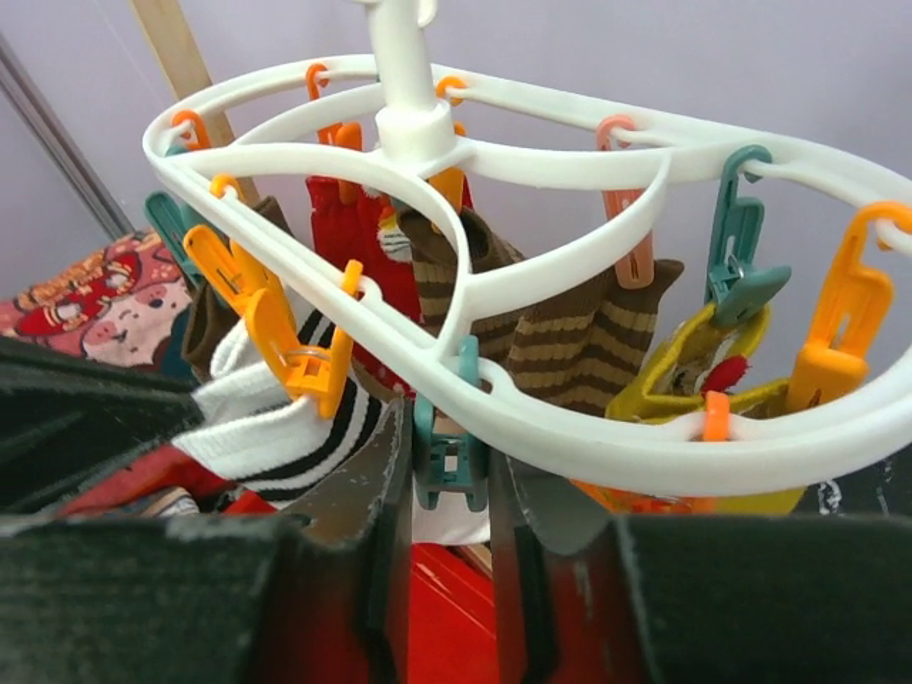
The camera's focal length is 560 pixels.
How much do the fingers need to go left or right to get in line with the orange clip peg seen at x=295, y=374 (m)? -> 0.05 m to the left, roughly.
